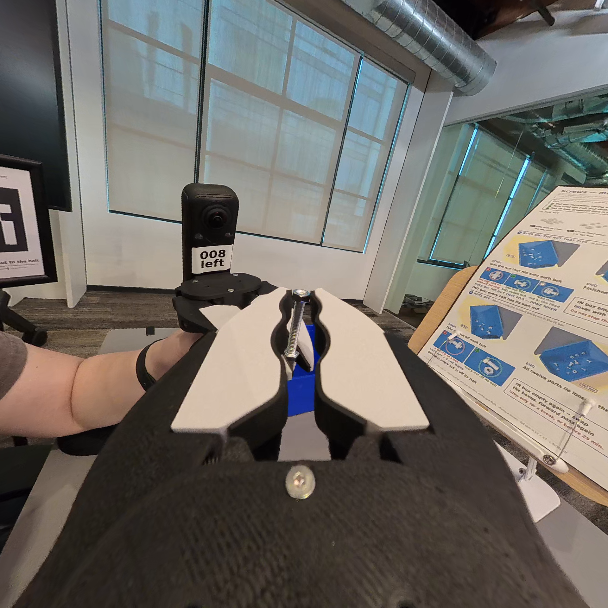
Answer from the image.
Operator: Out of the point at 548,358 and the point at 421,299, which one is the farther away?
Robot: the point at 421,299
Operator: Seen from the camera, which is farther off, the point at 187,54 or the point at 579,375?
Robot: the point at 187,54
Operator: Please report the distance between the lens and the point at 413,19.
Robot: 2.05 metres
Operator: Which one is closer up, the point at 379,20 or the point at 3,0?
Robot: the point at 3,0
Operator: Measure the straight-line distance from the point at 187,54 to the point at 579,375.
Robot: 3.18 metres
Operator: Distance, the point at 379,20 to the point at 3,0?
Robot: 2.37 metres
